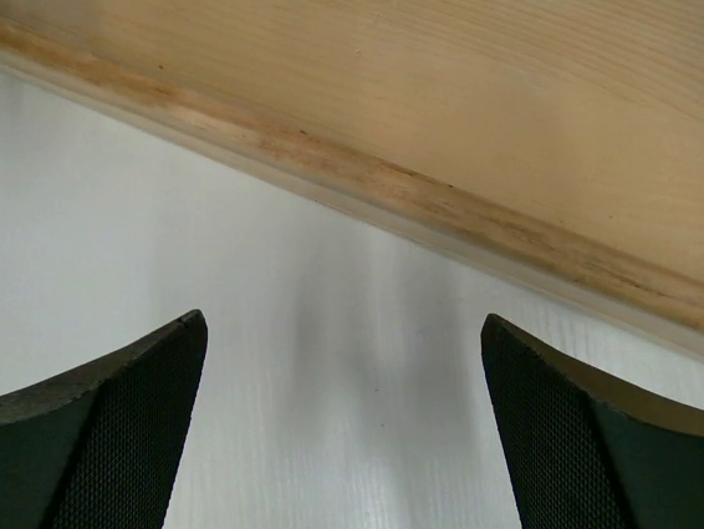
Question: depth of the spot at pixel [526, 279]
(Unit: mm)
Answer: 198

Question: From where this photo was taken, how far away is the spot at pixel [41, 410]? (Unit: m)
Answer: 0.076

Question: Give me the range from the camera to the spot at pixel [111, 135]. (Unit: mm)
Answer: 271

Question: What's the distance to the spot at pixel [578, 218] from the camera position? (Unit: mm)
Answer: 216

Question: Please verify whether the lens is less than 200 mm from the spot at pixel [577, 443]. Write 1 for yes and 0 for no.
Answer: 1

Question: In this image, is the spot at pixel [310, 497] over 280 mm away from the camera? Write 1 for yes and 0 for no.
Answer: 0

